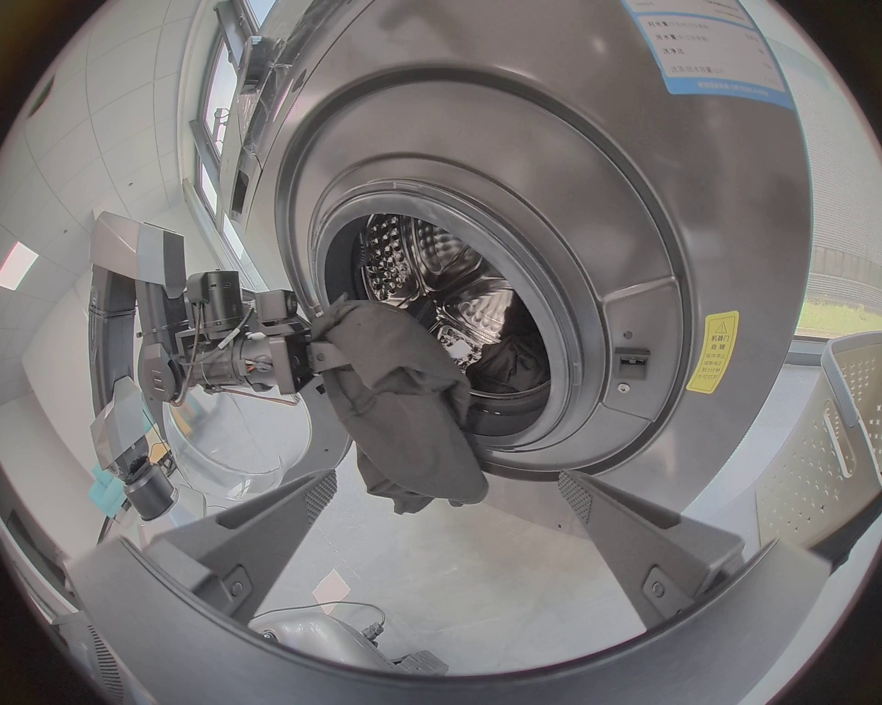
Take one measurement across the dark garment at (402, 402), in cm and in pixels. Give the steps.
True size ~ 13.2 cm
Edge pixels: (340, 420), (469, 385)
Size in the image = sqrt((469 - 340)**2 + (420 - 385)**2) = 134 px
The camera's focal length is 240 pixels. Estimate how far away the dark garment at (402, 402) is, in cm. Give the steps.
Distance from the camera = focal length * true size / size in the image = 240 * 13.2 / 134 = 23.6 cm
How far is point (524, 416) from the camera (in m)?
0.279
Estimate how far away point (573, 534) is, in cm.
35.0
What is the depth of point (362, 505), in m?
0.608
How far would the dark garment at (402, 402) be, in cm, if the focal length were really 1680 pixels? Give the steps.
Distance from the camera = focal length * true size / size in the image = 1680 * 13.2 / 134 = 165.5 cm
